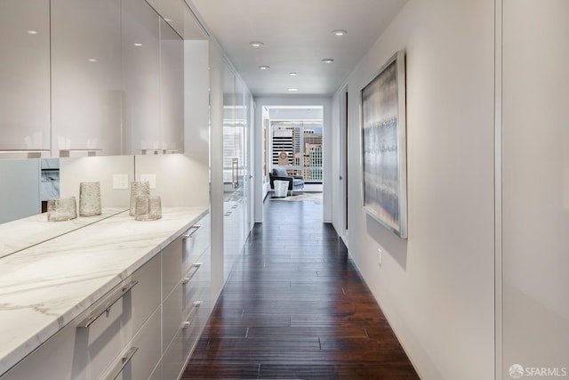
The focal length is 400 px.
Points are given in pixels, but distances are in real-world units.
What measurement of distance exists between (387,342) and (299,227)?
447 cm

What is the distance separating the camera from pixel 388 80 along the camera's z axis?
9.61 ft

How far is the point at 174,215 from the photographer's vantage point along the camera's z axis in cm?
272

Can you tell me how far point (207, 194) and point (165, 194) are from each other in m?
0.32

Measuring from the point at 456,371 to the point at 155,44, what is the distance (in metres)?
2.45

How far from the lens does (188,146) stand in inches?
125

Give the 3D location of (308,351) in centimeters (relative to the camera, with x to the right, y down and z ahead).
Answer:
(16, 108, 270)

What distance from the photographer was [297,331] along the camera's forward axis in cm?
299

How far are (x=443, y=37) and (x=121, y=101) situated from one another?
1.65m

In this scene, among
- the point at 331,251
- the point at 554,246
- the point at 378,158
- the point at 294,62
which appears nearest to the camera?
the point at 554,246

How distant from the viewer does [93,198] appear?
2.46 meters

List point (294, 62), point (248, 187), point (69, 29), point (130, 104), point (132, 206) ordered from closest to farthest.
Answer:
point (69, 29) → point (130, 104) → point (132, 206) → point (294, 62) → point (248, 187)

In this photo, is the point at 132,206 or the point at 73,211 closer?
the point at 73,211

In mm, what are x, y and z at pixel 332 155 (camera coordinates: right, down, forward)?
(868, -621, 7230)

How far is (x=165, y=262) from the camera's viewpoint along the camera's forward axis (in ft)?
6.63

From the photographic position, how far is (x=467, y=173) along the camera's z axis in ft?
5.81

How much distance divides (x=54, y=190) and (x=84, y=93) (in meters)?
0.69

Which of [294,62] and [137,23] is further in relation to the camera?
[294,62]

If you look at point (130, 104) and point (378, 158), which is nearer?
point (130, 104)

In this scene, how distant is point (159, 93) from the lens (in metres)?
2.60

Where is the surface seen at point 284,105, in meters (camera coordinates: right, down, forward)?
(-0.01, -1.57, 7.49)

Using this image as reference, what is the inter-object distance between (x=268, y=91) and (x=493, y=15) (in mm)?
5402

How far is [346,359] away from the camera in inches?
102
